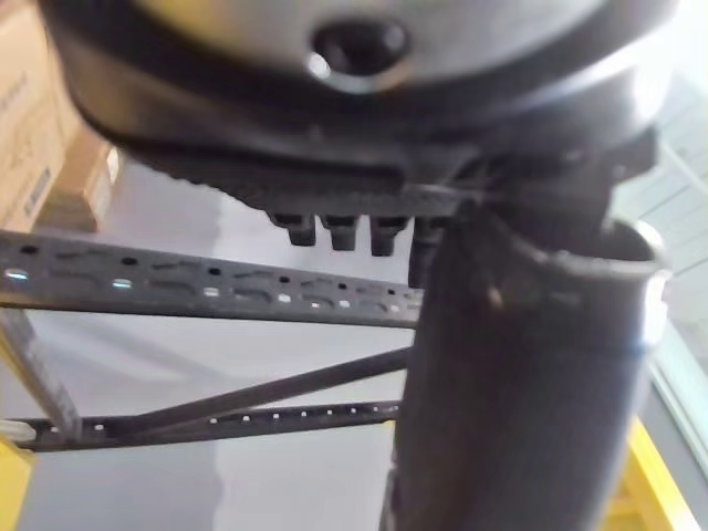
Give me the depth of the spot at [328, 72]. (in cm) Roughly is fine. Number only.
5
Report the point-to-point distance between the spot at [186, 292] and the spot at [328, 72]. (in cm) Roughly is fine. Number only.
26
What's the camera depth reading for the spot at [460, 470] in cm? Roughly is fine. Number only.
6
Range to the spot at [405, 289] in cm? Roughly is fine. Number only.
38
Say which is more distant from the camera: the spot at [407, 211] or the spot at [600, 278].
spot at [407, 211]
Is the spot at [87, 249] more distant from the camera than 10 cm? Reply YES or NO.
YES.
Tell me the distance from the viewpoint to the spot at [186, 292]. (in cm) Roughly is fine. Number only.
26
